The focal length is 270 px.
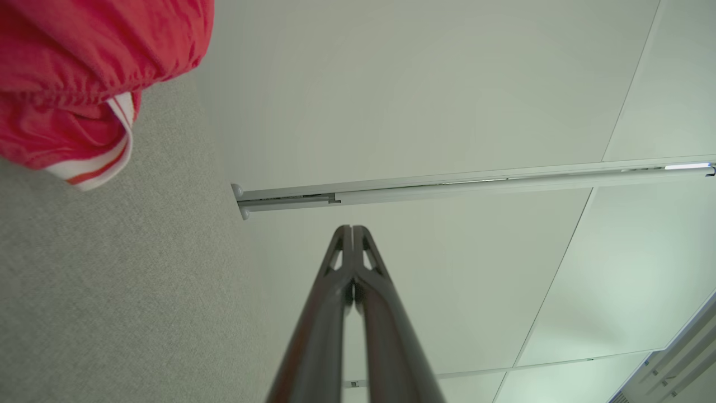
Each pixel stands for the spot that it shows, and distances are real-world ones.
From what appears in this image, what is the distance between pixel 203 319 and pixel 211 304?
21mm

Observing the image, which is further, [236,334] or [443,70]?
[443,70]

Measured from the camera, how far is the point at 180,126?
26.4cm

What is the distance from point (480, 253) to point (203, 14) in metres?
0.923

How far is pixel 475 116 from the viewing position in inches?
26.77

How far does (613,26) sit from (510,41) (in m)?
0.208

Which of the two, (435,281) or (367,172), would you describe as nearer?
(367,172)

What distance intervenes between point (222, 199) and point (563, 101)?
0.758m

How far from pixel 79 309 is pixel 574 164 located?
97.4cm

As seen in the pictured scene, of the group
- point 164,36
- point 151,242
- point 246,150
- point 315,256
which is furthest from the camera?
point 315,256

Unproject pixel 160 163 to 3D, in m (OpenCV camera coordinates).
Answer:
(-0.166, -0.043, 0.225)

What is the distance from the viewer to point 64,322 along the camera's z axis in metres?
0.134

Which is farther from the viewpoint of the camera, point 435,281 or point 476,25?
point 435,281

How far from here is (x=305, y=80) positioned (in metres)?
0.608

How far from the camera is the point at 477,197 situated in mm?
802

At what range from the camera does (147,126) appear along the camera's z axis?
0.704 feet

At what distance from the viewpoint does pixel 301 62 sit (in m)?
0.589

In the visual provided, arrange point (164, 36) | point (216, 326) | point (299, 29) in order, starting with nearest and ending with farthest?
1. point (164, 36)
2. point (216, 326)
3. point (299, 29)

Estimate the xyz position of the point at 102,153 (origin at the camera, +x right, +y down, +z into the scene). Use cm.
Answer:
(-12.9, -3.1, 13.2)

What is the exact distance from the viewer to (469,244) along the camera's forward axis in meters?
0.883

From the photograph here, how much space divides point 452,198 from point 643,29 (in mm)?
553

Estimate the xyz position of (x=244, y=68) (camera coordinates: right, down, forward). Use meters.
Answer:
(-0.247, -0.318, 0.586)

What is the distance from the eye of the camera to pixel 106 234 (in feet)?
0.544
